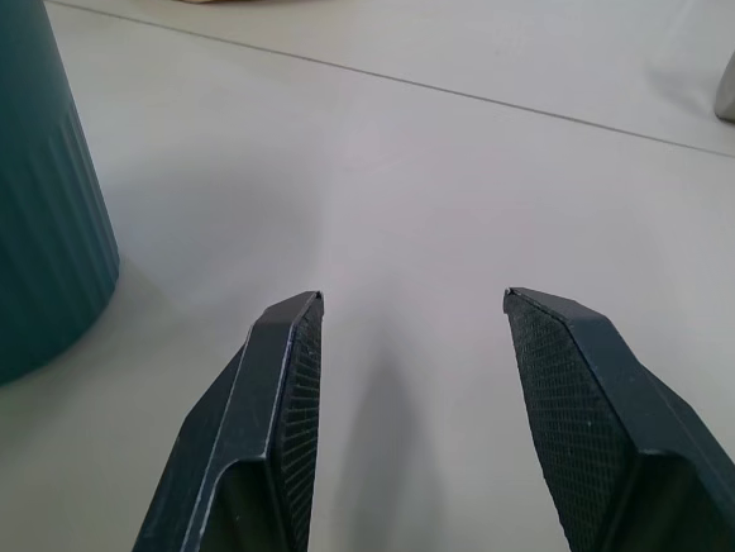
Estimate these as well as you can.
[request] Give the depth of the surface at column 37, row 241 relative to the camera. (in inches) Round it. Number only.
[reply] 4
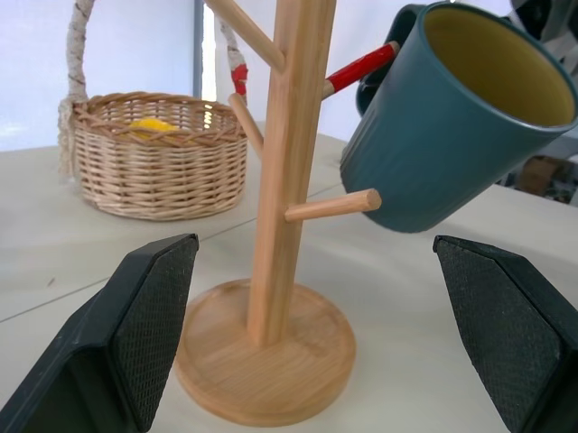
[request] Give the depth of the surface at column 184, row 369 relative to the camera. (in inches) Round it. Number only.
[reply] 8
